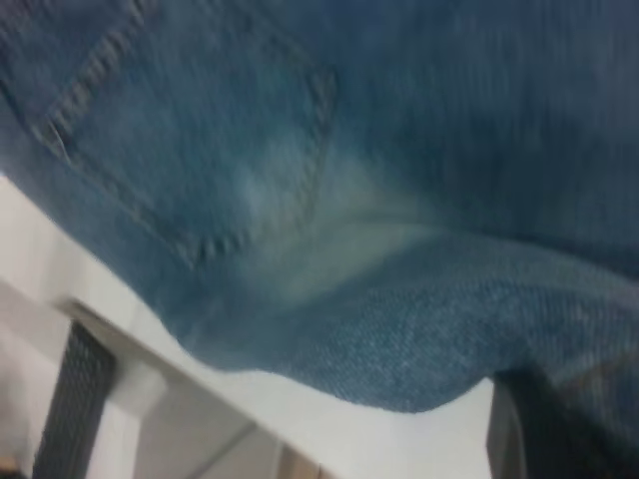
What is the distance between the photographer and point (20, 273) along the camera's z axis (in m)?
0.562

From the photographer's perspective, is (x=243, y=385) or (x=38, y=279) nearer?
(x=243, y=385)

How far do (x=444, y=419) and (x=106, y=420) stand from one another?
0.963 metres

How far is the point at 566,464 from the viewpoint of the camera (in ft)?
0.286

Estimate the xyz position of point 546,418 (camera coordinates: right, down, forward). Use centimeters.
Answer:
(3.8, 2.9, 10.0)

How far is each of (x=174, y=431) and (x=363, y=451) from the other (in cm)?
87.1

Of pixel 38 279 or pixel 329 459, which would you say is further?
pixel 38 279

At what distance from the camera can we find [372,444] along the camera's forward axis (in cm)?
32.7

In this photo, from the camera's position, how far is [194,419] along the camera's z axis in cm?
114.6

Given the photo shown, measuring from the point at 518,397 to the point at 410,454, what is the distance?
0.724ft

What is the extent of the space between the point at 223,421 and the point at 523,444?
116.1 centimetres

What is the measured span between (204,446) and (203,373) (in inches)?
32.86

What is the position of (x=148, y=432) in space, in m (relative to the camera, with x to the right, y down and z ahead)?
(-0.293, 0.333, 1.081)

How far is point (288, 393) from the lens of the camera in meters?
0.363

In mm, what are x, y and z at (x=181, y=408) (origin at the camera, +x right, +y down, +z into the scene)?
(-243, 301, 1119)

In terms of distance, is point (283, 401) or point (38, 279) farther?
point (38, 279)

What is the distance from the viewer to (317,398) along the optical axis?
1.147ft

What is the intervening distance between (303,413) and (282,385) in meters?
0.021

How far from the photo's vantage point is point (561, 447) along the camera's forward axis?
92 millimetres

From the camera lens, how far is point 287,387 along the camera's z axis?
1.189 ft

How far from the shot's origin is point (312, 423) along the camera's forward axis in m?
0.353
